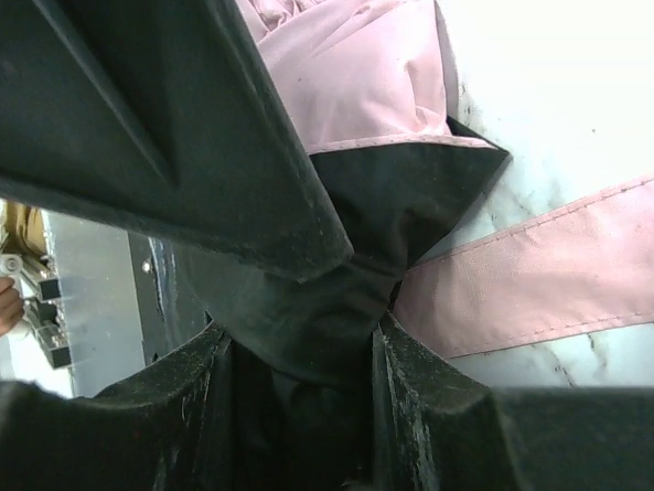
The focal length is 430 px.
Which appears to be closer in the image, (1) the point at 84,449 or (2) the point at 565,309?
(1) the point at 84,449

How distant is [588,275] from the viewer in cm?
9.8

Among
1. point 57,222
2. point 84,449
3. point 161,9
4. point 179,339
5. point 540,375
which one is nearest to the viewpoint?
point 84,449

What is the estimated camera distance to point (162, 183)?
0.076 meters

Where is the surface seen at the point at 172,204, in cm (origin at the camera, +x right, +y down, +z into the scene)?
(-2.8, -0.7, 7.8)

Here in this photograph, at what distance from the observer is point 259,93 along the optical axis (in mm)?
73

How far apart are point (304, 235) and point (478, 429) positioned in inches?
2.32

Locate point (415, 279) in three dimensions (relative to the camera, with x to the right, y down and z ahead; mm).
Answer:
(28, 11, 137)

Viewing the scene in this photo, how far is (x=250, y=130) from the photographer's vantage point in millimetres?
75

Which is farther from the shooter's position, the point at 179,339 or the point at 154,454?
the point at 179,339

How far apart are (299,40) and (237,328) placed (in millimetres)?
89

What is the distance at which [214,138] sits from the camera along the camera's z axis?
75 millimetres

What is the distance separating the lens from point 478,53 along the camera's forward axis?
0.110 meters

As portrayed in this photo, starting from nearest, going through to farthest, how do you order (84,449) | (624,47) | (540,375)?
(84,449) < (624,47) < (540,375)

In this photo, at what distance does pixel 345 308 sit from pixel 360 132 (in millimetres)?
48

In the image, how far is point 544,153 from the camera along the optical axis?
101 mm

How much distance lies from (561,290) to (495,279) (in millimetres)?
17

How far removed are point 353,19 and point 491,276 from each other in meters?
0.085

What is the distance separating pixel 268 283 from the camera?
0.101 m

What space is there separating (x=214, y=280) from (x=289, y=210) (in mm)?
39

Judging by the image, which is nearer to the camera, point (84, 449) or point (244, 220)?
point (84, 449)

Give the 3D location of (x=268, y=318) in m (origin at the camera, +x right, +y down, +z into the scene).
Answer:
(-0.014, 0.017, 0.102)

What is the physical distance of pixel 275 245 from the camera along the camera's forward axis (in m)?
0.086
